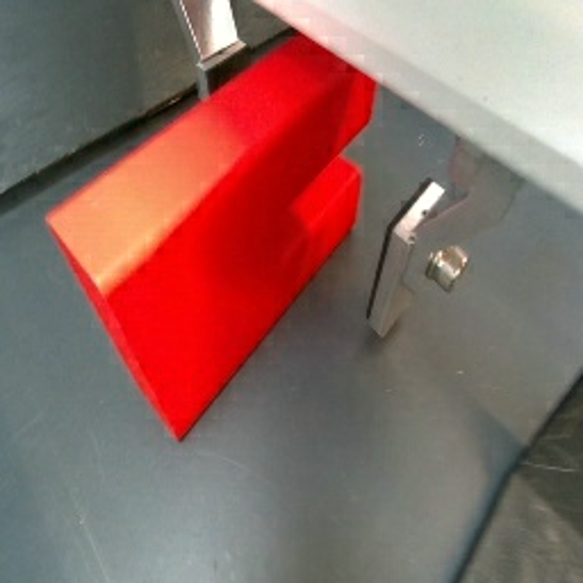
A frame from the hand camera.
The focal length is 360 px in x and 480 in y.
Input: Estimate the distance from the camera to point <290, 506>. Tell me briefly.
Output: 10.8 centimeters from the camera.
Input: I'm wondering how far point <153, 538> is from point <306, 142>. Tell me briefly.
Output: Straight line: 9.8 centimeters.
Input: Next, the distance between point <196, 520> and point <99, 103>. Tell me briefly.
Output: About 16.1 centimeters.
Input: Distance, point <53, 249> to point <290, 506>? Answer in a sentence.
Output: The distance is about 13.3 centimeters.
